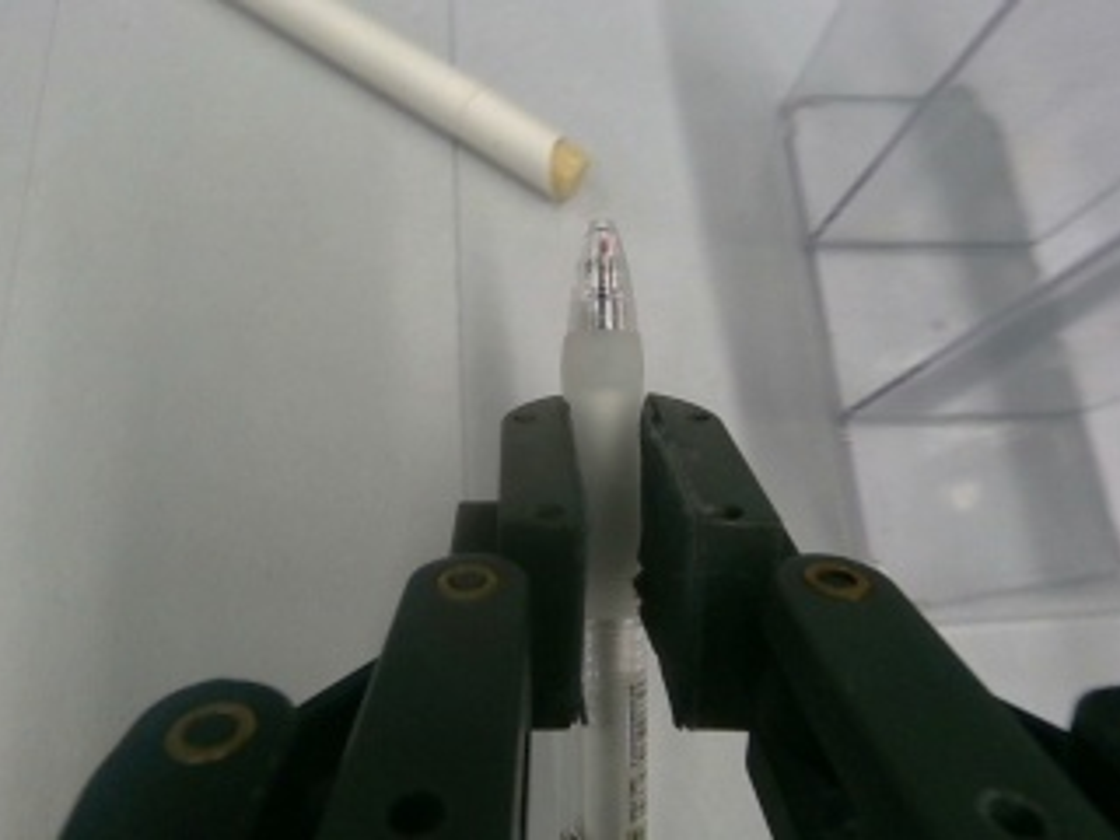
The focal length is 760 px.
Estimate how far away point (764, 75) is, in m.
0.188
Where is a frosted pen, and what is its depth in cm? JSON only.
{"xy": [603, 341], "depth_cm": 9.5}
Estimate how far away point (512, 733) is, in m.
0.050
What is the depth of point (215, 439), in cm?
15.0
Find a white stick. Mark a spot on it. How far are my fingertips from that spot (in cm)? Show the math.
Where the fingertips would meet: pixel (597, 463), depth: about 11.2 cm
White stick: pixel (383, 61), depth: about 16.9 cm
Ahead = object depth - fingertip depth = 16.9 - 11.2 = 5.7 cm
Right of the fingertips: about -4.3 cm
Down from the fingertips: about -8.6 cm
Total distance = sqrt(ahead^2 + right^2 + down^2) = sqrt(5.7^2 + (-4.3)^2 + (-8.6)^2) = 11.2 cm
